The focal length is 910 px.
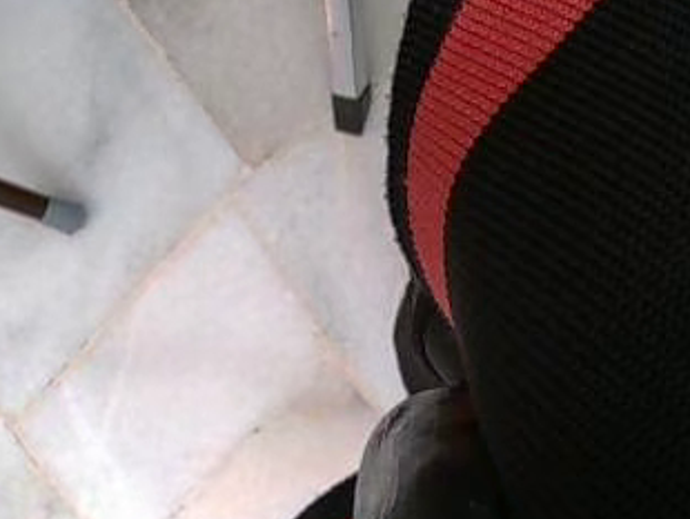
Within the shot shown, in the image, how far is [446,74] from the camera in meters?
0.069

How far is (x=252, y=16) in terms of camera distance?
682 mm

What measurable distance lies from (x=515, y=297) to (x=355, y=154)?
1.952 feet

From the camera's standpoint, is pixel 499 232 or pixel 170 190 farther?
pixel 170 190

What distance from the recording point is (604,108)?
6.1 cm

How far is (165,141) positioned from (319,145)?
116mm

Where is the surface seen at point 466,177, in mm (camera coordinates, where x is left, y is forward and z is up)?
(-9, 67, 6)

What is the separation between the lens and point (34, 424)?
688 mm

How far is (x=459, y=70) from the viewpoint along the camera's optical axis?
68 mm

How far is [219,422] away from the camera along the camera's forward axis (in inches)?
25.68

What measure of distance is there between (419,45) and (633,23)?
0.017 m

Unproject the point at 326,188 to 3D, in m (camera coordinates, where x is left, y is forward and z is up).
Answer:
(0.012, 0.659, 0.050)

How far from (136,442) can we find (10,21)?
0.329 m

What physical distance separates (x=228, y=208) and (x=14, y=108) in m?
0.177

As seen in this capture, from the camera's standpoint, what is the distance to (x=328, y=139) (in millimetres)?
658

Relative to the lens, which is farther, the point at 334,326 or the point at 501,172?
the point at 334,326

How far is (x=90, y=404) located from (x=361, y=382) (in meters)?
0.204

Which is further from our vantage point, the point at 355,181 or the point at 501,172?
the point at 355,181

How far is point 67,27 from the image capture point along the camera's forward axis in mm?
715

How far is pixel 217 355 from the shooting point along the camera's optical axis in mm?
657

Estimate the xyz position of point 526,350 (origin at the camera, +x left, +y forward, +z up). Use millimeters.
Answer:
(-12, 61, -6)
